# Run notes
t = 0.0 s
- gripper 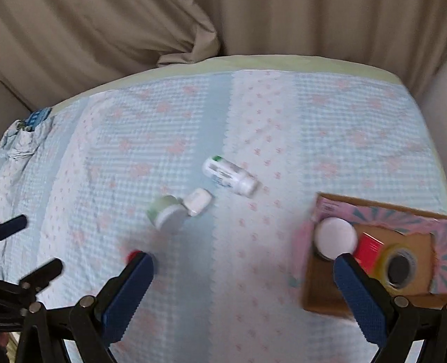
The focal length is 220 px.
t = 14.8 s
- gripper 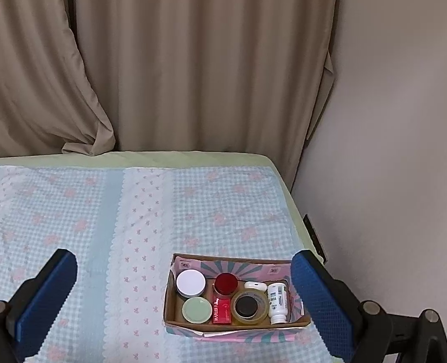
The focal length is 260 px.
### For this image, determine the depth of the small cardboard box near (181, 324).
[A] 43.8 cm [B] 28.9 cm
A

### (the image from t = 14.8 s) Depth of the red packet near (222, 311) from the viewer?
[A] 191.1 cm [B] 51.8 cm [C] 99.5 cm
B

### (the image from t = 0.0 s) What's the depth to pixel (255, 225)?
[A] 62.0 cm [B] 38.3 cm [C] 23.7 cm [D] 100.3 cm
B

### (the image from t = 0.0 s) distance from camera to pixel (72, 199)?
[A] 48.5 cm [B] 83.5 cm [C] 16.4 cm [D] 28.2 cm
A

